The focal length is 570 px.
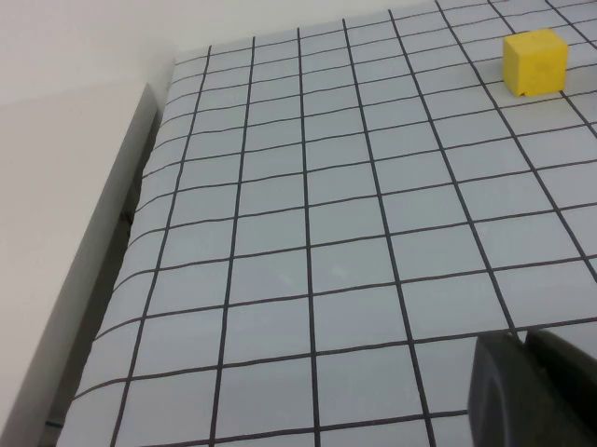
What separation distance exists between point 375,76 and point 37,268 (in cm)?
30.9

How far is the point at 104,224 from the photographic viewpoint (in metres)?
0.457

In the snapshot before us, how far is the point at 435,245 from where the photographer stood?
1.051ft

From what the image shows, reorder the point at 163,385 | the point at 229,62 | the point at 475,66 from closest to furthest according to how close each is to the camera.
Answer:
the point at 163,385 < the point at 475,66 < the point at 229,62

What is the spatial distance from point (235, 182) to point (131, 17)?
0.294m

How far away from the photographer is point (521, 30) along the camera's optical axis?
1.664 feet

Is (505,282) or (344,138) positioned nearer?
(505,282)

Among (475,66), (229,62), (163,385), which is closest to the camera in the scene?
(163,385)

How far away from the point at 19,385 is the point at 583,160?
1.184ft

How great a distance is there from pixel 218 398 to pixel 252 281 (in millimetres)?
75

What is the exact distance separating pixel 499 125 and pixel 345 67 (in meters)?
0.169

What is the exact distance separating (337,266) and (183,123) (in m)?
0.235

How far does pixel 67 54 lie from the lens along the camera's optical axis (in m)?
0.614

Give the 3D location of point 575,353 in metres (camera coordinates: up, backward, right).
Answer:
(-0.022, -0.102, 0.049)

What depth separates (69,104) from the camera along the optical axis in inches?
24.08

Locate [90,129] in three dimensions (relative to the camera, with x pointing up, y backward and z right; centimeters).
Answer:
(9.7, -55.8, -20.4)

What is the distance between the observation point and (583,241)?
30.3 centimetres

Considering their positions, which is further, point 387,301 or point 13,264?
point 13,264

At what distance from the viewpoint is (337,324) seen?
11.38 inches

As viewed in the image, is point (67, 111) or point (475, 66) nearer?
point (475, 66)

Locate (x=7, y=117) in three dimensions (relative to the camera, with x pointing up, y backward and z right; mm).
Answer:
(120, -614, -314)

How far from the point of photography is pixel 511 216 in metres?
0.327

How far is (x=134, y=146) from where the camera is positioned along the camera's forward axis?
0.551 metres
